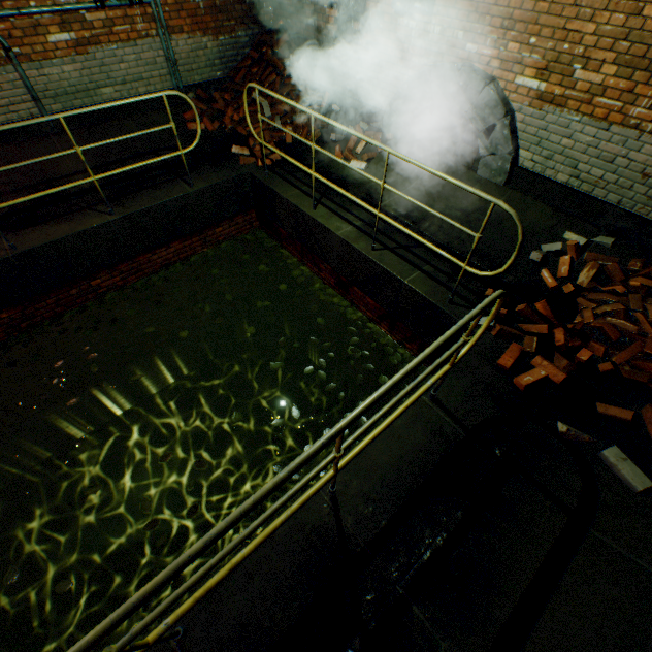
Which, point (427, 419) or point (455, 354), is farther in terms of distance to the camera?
point (427, 419)

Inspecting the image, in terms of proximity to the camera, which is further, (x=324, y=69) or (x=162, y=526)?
(x=162, y=526)

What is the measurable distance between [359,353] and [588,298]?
2800mm

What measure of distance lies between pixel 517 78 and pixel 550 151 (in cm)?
97

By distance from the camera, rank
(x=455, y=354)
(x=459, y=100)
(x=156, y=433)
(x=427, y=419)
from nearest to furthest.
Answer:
(x=455, y=354), (x=427, y=419), (x=459, y=100), (x=156, y=433)

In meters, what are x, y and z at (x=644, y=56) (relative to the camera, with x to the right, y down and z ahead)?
(3.12, -2.64, 3.23)

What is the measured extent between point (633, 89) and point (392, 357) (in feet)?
12.8

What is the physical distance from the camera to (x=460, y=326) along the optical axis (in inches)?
77.4

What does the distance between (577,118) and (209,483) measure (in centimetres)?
876

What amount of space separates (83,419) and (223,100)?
23.3ft

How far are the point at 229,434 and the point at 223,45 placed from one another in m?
8.16

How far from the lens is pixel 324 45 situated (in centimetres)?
600

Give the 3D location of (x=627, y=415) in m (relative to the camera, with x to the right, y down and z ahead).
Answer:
(2.53, 0.75, 2.77)

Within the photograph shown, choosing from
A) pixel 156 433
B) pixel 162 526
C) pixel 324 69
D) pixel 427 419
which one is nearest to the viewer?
pixel 427 419

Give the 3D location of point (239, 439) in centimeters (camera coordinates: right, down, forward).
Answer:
(-205, 272, 786)

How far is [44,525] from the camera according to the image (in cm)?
648

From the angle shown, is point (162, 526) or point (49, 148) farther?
point (162, 526)

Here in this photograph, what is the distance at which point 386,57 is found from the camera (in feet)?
17.1

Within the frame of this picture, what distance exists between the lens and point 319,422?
784 cm

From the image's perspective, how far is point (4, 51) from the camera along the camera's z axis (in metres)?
4.68

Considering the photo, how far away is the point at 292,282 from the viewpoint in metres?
6.85

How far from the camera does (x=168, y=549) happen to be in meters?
6.51

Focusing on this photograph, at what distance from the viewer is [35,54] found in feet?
16.0
